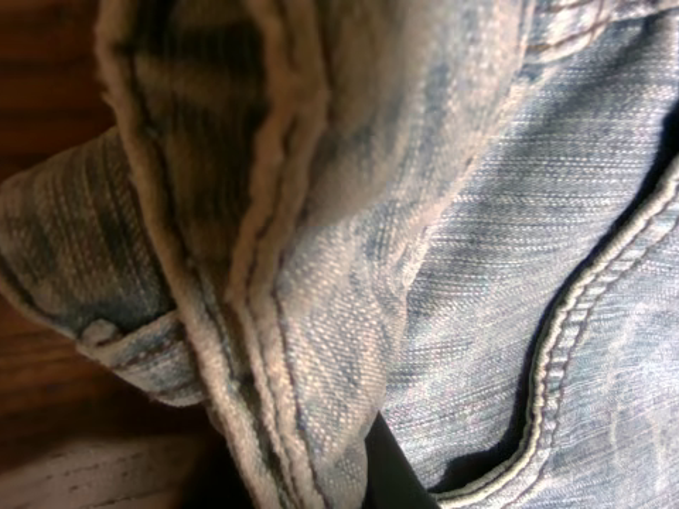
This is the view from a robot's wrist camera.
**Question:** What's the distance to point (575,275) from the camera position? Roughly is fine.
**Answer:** 0.11 m

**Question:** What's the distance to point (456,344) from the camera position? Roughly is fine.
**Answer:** 0.10 m

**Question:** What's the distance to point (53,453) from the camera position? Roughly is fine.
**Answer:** 0.08 m

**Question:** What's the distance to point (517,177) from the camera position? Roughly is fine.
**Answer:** 0.10 m

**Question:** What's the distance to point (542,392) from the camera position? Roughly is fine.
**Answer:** 0.12 m

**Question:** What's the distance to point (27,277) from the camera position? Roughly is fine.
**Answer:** 0.07 m

